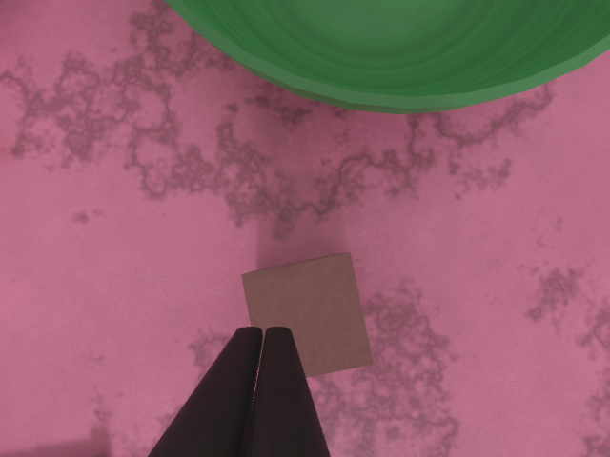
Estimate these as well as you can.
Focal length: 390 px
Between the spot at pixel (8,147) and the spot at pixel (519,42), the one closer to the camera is the spot at pixel (519,42).
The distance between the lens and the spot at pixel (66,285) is 6.3 inches.
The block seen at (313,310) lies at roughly 4.8 inches from the camera.
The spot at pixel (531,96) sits 6.3 inches from the camera.
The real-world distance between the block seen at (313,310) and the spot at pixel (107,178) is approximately 4.1 inches.
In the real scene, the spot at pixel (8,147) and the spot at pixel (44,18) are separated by 2.2 inches, point to point.
